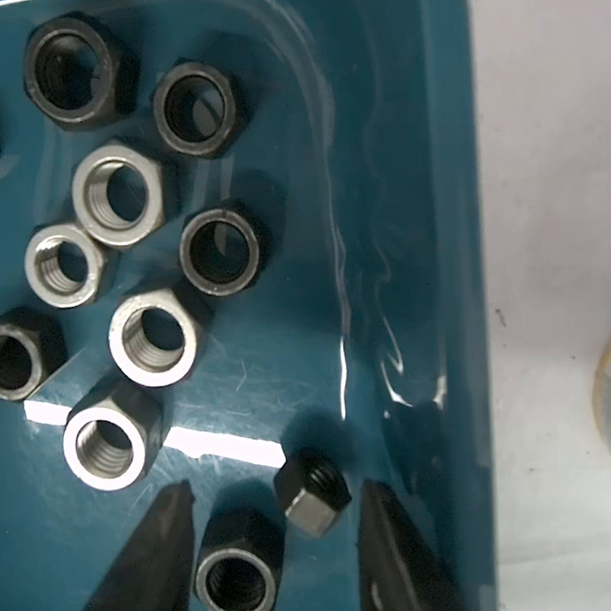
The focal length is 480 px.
Is the silver nut at (108,226) too wide for a 0.4 inches grip?
[a] No [b] Yes
[b] Yes
In the image, going from the silver nut at (108,226) to the black nut at (80,65), is the direction up or down?
[a] down [b] up
[b] up
